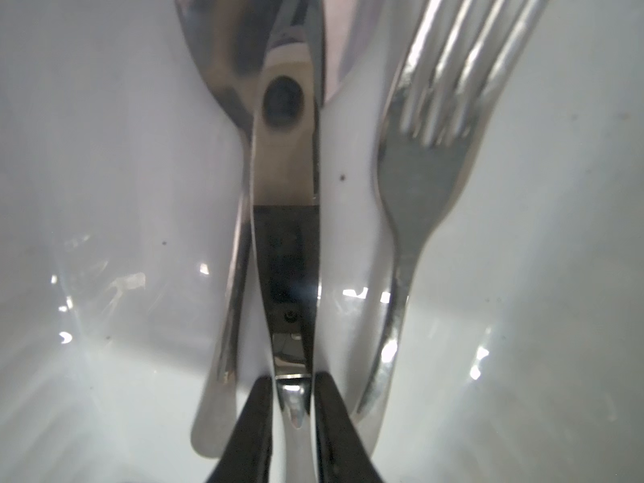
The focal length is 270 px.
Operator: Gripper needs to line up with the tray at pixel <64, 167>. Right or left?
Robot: left
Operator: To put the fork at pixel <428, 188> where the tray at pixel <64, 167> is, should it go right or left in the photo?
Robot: left
